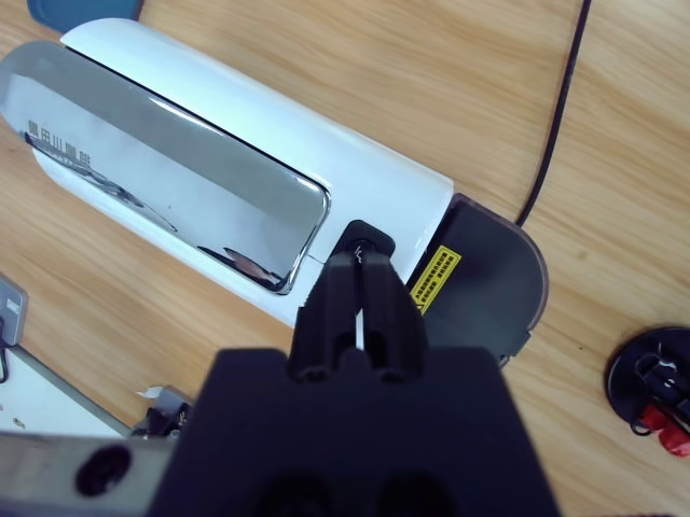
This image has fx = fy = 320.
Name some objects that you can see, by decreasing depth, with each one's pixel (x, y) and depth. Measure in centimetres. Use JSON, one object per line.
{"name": "gray plastic device", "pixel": [13, 299], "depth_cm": 45.7}
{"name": "black round base", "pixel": [626, 394], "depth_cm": 31.3}
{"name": "red plastic object", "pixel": [672, 436], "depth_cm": 25.7}
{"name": "white laminator machine", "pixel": [246, 185], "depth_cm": 12.7}

